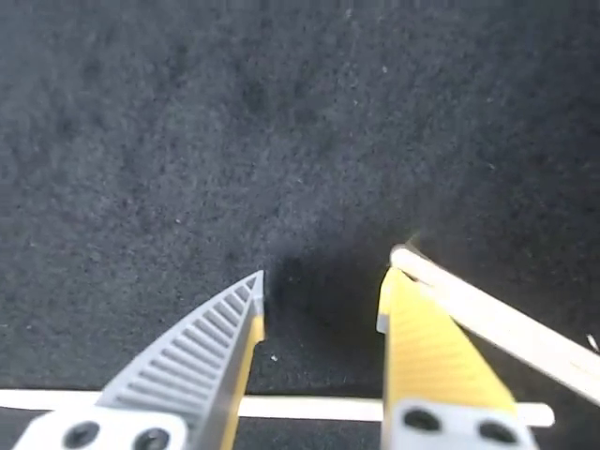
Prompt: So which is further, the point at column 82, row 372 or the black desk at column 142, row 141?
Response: point at column 82, row 372

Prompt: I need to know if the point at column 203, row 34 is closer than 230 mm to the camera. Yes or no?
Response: yes

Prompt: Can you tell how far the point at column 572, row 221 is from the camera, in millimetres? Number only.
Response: 117

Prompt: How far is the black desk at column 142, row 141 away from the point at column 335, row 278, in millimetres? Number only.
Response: 69

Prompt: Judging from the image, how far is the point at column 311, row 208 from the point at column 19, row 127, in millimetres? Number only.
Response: 89

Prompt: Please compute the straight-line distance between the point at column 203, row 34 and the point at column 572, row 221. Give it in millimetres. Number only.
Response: 112

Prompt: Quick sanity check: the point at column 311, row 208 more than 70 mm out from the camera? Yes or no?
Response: yes

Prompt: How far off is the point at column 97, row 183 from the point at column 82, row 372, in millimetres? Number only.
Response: 68

